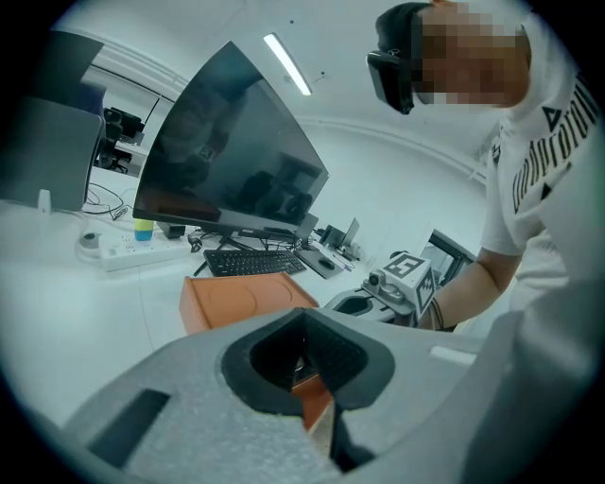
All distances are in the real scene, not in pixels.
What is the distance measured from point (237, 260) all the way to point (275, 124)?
1.290 ft

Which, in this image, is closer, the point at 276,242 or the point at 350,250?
the point at 276,242

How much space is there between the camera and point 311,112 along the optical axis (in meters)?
2.908

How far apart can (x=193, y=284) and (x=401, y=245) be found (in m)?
2.562

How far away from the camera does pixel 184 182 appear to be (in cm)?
22.8

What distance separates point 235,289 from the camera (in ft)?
0.784

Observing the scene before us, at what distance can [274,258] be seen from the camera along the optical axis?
0.571 m

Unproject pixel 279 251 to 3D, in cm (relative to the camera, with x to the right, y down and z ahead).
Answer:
(-10.9, 6.0, 65.4)

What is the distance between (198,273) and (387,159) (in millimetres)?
3048

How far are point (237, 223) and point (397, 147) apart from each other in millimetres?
3073

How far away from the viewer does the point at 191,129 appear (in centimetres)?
17.8

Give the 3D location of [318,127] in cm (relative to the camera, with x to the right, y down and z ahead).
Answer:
(37.3, -273.5, 294.8)

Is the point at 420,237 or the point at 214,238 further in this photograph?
the point at 420,237

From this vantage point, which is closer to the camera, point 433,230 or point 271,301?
point 271,301

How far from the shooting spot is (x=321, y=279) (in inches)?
27.89

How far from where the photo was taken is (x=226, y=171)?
0.288 meters

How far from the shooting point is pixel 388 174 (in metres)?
2.194
